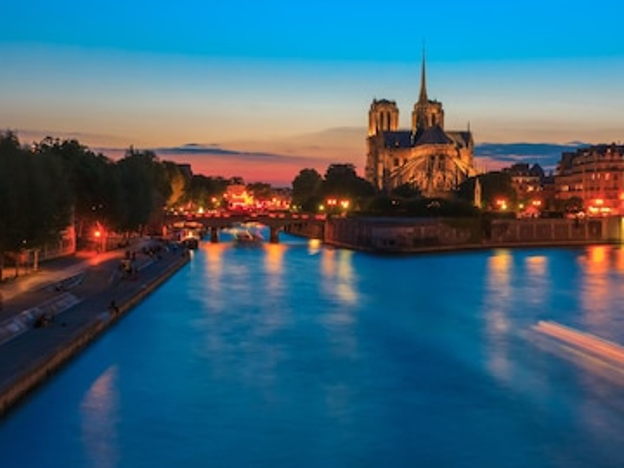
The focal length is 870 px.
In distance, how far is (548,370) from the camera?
28655mm

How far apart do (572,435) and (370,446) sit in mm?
4922

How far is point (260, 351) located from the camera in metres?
33.2

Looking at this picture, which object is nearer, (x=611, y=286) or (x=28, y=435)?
(x=28, y=435)

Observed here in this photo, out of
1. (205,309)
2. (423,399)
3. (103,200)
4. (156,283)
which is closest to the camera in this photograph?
(423,399)

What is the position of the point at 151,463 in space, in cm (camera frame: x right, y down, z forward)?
(-338, 488, 1900)

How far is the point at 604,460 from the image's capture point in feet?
60.9

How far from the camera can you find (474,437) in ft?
67.6

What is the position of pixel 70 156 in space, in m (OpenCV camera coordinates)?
(-18.40, -5.93, 68.32)

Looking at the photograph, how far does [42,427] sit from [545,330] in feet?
77.7

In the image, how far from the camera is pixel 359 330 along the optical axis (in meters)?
39.1

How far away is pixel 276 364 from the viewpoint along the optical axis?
30.2 m

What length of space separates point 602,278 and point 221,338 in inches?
1414

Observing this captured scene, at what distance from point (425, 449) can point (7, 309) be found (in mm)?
18259

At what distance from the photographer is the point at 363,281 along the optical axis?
62.7m

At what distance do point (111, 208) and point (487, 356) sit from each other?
4087 cm

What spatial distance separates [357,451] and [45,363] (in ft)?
34.4

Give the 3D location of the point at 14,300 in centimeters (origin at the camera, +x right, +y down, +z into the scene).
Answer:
(-1139, 256, 3473)

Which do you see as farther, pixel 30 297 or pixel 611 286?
pixel 611 286

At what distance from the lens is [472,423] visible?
21885 mm

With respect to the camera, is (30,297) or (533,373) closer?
(533,373)

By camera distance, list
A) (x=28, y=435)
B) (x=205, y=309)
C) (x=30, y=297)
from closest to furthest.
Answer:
(x=28, y=435) → (x=30, y=297) → (x=205, y=309)

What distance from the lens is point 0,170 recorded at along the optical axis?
38.1m
